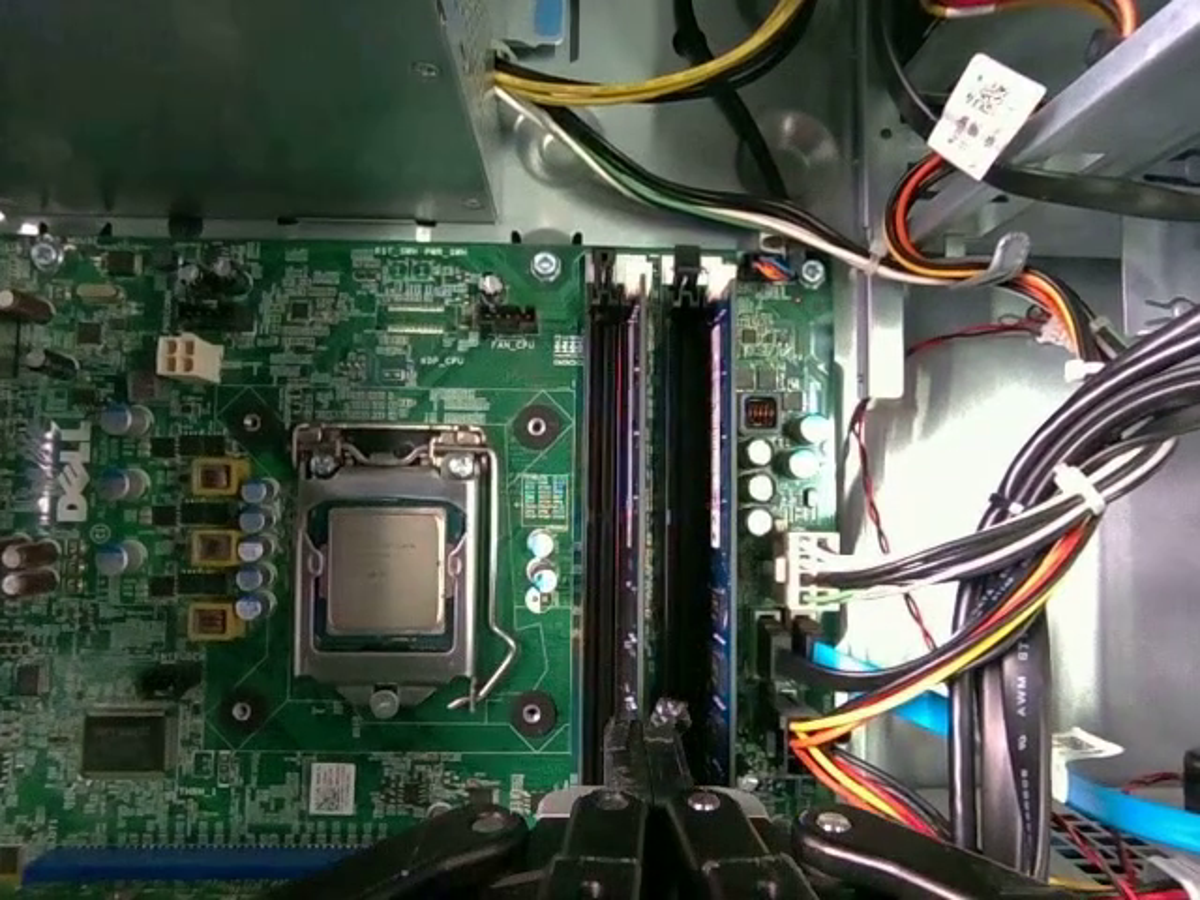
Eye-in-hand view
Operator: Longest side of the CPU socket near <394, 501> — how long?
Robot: 0.072 meters
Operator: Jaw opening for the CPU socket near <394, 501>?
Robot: 0.050 meters
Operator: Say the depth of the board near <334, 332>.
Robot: 0.198 meters
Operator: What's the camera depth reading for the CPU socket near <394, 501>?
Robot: 0.191 meters
